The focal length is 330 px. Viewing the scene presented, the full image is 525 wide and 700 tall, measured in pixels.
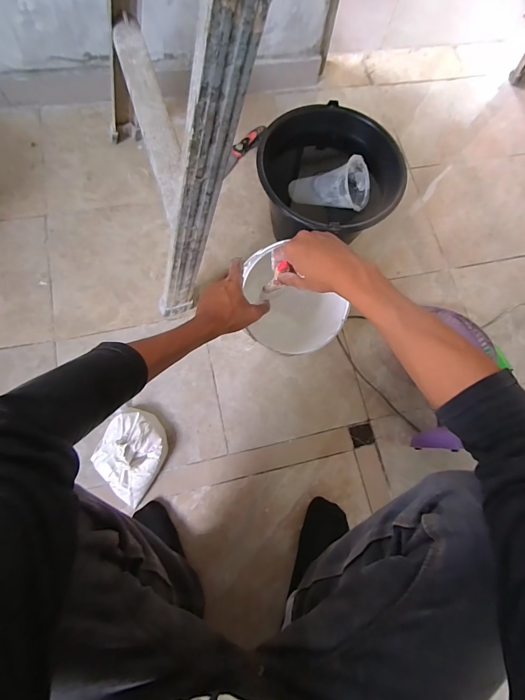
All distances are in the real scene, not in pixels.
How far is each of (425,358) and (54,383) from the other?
356 millimetres

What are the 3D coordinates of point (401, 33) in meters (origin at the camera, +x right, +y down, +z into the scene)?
(0.442, -1.004, 1.039)

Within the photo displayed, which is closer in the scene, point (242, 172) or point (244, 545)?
point (244, 545)

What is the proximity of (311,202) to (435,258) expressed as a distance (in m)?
0.34

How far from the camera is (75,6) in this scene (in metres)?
0.64

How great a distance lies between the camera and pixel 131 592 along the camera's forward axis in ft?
0.97

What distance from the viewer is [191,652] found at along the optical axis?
339 mm

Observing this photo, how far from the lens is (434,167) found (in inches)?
32.96

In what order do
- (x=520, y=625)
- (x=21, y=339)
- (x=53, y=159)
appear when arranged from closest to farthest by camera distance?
(x=520, y=625)
(x=21, y=339)
(x=53, y=159)

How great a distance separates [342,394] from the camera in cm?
68.5

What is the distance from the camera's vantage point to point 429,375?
0.34 metres

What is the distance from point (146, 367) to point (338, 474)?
0.46 meters

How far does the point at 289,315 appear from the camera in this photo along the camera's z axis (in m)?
0.69

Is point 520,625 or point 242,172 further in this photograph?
point 242,172

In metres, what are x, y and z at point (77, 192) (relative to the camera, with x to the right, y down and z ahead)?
(-0.410, -0.350, 0.738)

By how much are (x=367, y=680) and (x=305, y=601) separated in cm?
17.7

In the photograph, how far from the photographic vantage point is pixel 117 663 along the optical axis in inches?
10.63

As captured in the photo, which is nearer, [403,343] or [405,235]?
[403,343]

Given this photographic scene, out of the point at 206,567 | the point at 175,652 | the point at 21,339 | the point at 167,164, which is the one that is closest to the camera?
the point at 175,652

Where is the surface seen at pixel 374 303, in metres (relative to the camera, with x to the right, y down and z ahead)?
(0.127, -0.052, 0.372)

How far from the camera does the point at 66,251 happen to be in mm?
720

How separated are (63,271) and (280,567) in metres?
0.73

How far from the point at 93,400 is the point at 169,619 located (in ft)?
0.76
